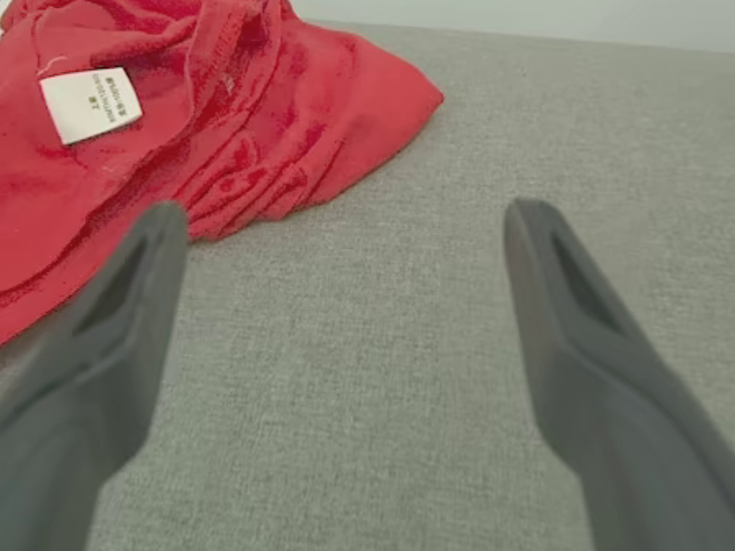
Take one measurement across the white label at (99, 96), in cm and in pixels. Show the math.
Physical size: about 3.1 cm
Edges: (50, 113), (129, 86)
Apparent size = sqrt((129 - 50)^2 + (113 - 86)^2) = 83 px
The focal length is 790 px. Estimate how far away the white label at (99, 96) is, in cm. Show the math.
Depth = focal length * physical size / apparent size = 790 * 3.1 / 83 = 29.5 cm
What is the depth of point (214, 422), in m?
0.237
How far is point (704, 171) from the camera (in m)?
0.337
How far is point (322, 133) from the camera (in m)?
0.331
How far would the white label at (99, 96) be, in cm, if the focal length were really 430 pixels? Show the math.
Depth = focal length * physical size / apparent size = 430 * 3.1 / 83 = 16.1 cm
